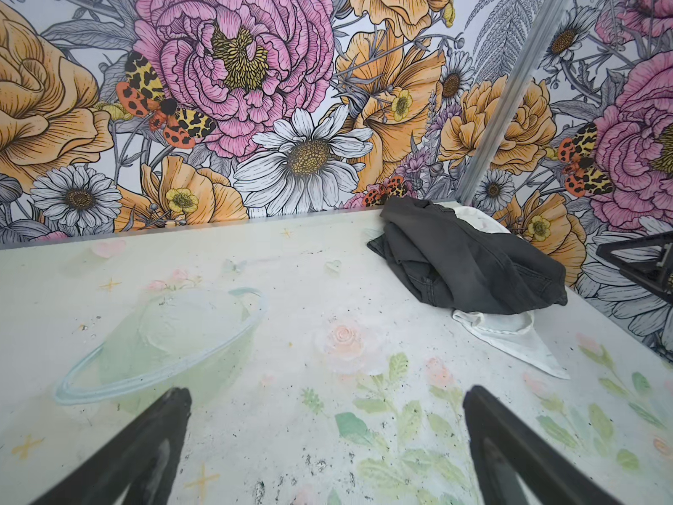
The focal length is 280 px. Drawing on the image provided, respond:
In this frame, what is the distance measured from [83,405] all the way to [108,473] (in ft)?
1.262

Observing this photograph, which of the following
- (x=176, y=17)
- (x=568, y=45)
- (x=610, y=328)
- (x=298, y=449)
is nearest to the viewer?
(x=298, y=449)

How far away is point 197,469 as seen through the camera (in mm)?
307

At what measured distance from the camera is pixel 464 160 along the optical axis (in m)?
0.888

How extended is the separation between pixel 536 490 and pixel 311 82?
623mm

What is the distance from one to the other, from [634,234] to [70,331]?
3.406ft

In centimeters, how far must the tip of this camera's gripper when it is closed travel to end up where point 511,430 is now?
5.3

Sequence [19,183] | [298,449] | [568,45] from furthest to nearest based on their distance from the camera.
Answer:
[568,45]
[19,183]
[298,449]

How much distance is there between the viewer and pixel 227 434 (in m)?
0.334

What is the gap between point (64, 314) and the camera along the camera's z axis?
403mm

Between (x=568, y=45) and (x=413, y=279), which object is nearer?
(x=413, y=279)

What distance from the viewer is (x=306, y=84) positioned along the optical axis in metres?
0.558

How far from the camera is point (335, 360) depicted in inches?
16.92

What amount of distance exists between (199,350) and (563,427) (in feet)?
1.727

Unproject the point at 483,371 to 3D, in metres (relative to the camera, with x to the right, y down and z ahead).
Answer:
(0.234, 0.176, 0.464)

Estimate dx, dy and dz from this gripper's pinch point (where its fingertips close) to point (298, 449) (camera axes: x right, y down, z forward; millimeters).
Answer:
(-42, 167, 242)

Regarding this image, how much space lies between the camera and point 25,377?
1.103 feet

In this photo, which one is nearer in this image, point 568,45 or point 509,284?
point 509,284

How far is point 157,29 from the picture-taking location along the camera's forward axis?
0.420 m

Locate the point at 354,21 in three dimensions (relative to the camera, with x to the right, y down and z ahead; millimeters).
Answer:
(33, -410, 528)

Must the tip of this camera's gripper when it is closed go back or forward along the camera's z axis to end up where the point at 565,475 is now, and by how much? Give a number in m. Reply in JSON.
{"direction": "back", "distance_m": 0.031}

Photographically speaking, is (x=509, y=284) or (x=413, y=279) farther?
(x=413, y=279)

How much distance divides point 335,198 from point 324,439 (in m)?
0.536

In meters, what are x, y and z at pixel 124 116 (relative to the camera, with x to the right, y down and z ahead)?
(-0.360, -0.216, 0.465)

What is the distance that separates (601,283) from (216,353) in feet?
2.771

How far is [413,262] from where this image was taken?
59.3 centimetres

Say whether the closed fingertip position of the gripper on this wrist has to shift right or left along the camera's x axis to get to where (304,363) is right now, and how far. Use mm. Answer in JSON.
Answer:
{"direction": "left", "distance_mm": 44}
